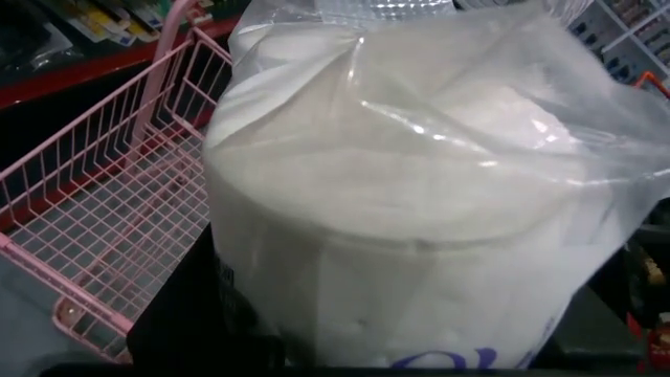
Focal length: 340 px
pixel (66, 66) z distance from camera: 0.796 meters
depth of pixel (36, 85): 0.759 meters
pixel (43, 47) depth estimate: 0.761 meters
